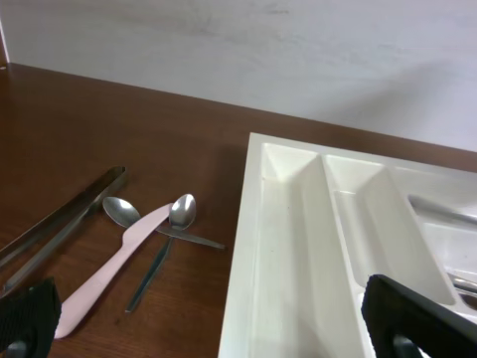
### If a cloth is pulled across the picture starting from the right edge, which gets covered first: the spoon seen at (183, 209) or the pink knife seen at (77, 304)?
the spoon

### Is it wrong to say the pink knife seen at (77, 304) isn't to the left of the spoon seen at (183, 209)?
yes

